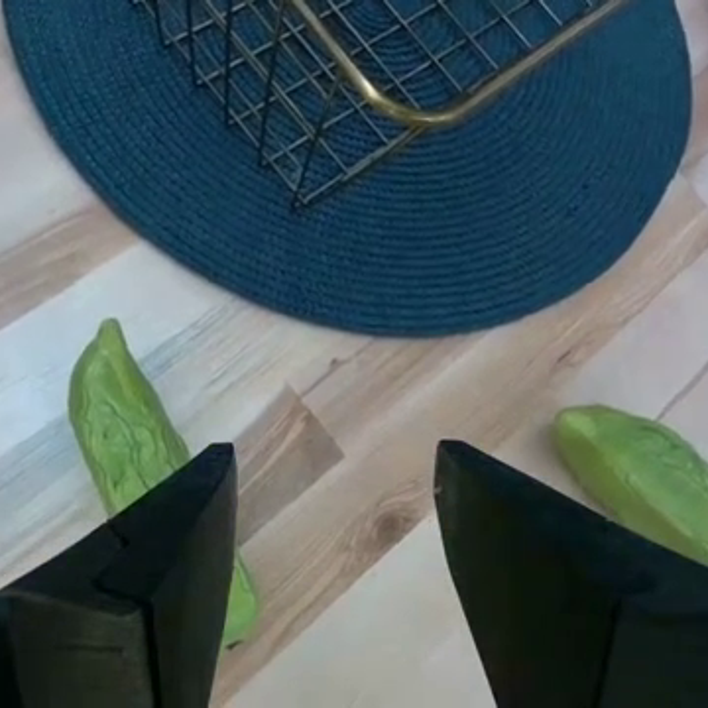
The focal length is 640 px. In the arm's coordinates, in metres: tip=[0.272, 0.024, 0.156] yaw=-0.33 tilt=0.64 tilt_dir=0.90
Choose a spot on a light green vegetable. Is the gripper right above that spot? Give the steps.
Light green vegetable: at (134, 445)
Spot straight below the gripper: (206, 504)
Gap right in the picture ≈ -0.031 m
Gap up in the picture ≈ 0.019 m
Picture right, in the arm's axes = (cos(yaw), sin(yaw)) = (cos(-0.33), sin(-0.33)) = (0.946, -0.324)
Picture up, in the arm's axes = (-sin(yaw), cos(yaw)) = (0.324, 0.946)
Move = gap right × picture right + gap up × picture up = -0.031 × (0.946, -0.324) + 0.019 × (0.324, 0.946) = (-0.023, 0.028) m
Target = tip + move = (0.272, 0.024) + (-0.023, 0.028) = (0.249, 0.052) m
Distance to move = √((-0.023)² + 0.028²) = 0.036 m
Lined up (within 0.02 m)? 0.036 ≥ 0.02, so no
